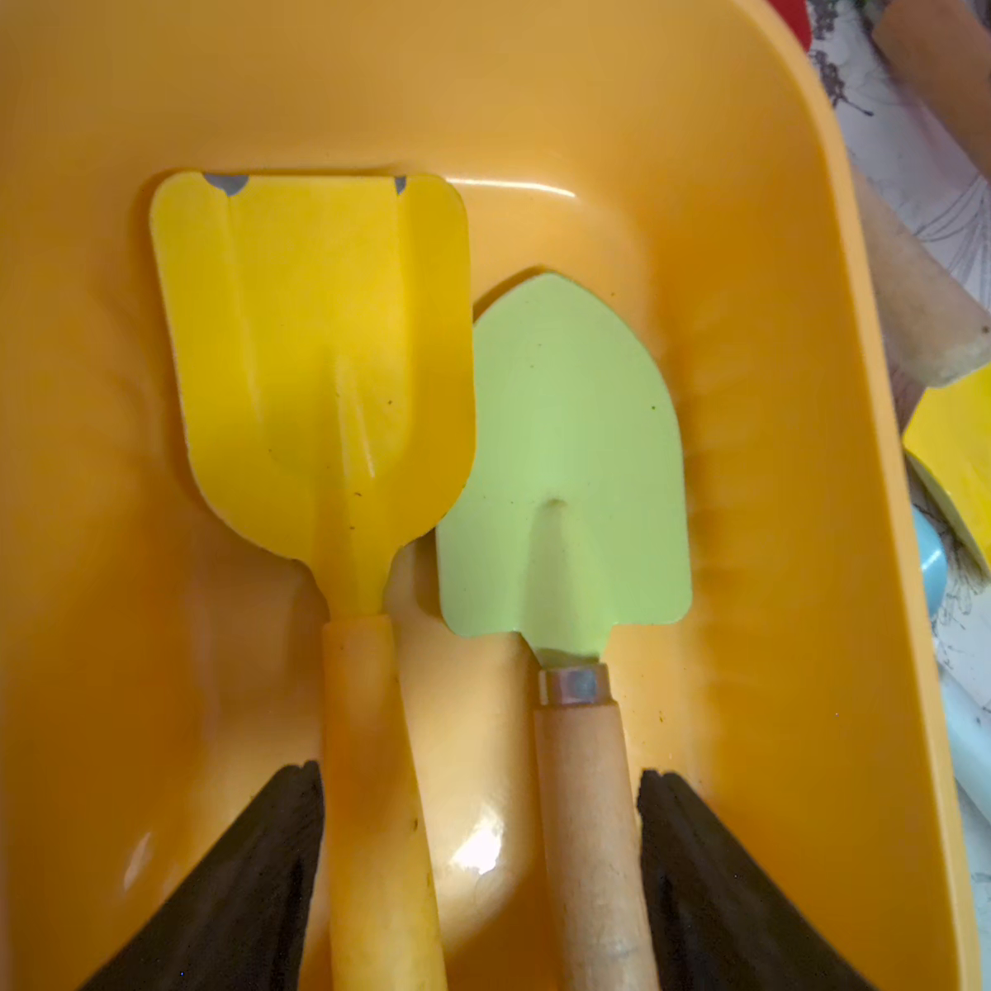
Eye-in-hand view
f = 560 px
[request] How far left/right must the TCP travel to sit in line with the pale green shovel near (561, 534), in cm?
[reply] right 2.1
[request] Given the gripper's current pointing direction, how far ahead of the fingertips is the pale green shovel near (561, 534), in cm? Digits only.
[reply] 6.7
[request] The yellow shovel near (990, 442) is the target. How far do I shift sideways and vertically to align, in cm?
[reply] right 17.3 and up 1.5
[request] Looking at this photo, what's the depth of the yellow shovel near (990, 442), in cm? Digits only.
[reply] 18.9
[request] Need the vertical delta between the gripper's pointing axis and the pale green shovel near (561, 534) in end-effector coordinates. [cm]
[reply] up 0.9
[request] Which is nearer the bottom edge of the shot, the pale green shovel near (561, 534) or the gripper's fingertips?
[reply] the gripper's fingertips
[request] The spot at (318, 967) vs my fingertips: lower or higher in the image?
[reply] lower
